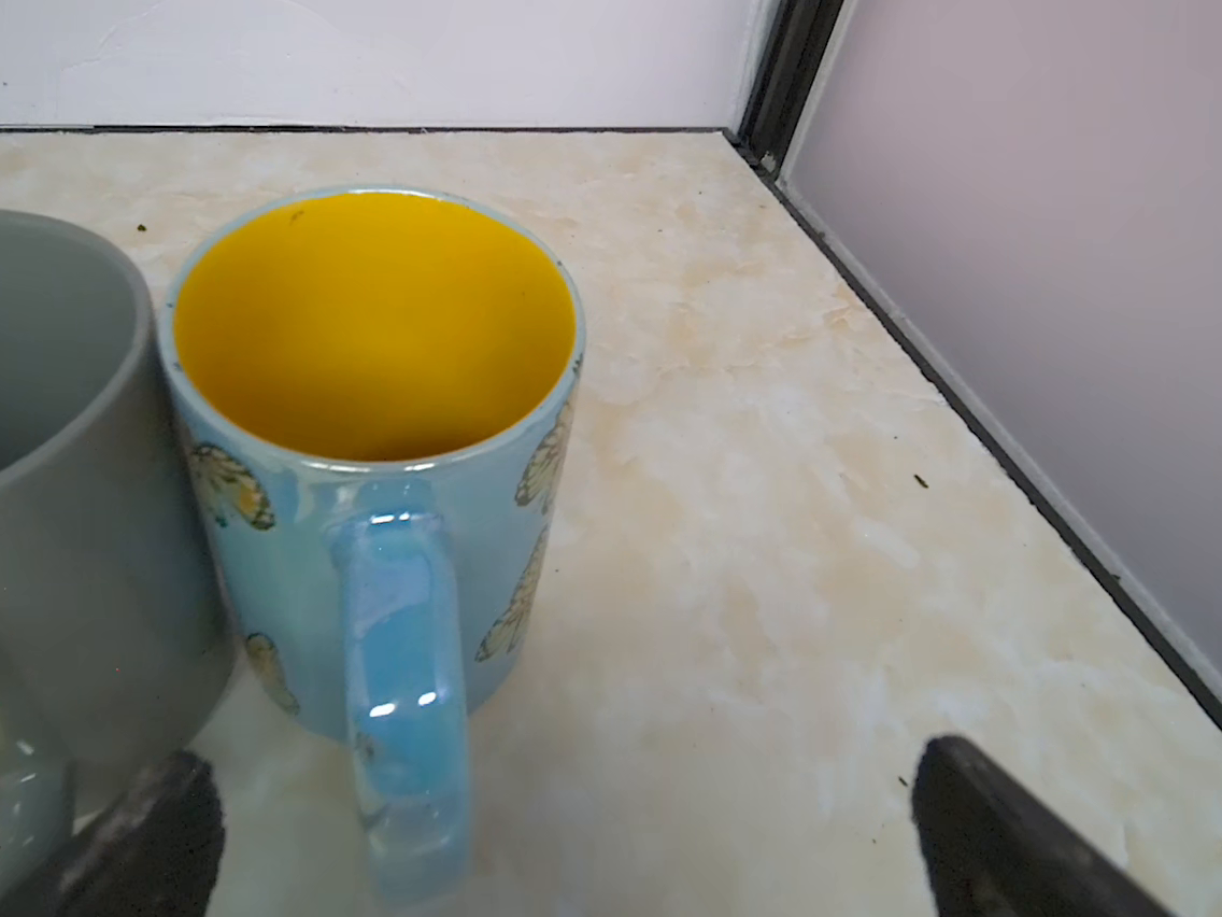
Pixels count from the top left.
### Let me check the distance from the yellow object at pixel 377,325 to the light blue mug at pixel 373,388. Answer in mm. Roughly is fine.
18 mm

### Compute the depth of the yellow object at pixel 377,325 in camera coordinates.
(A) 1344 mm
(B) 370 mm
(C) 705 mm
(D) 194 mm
(D)

